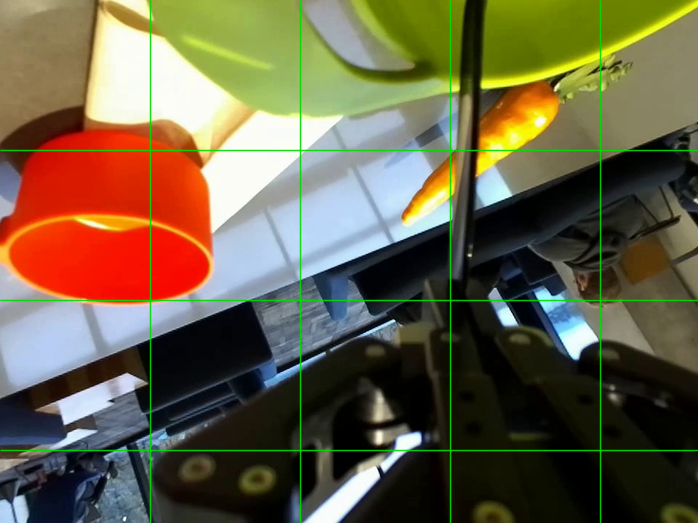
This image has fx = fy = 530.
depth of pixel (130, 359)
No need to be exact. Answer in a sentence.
That's 2.39 meters.
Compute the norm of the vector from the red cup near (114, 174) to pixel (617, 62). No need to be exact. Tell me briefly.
Around 0.35 meters, point to point.
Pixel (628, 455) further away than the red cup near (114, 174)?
Nope.
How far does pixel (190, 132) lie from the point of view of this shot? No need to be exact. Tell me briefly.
0.26 meters or so.
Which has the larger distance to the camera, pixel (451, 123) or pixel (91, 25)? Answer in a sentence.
Pixel (451, 123) is the farther one.
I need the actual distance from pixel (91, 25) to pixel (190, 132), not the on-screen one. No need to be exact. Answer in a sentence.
The distance is about 0.08 meters.
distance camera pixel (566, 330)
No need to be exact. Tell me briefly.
About 5.43 meters from the camera.
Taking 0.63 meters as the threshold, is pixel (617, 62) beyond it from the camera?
Nope.
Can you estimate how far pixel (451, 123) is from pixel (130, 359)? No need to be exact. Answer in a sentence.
That's roughly 2.32 meters.
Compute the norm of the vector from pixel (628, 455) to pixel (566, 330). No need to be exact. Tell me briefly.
Around 5.82 meters, point to point.
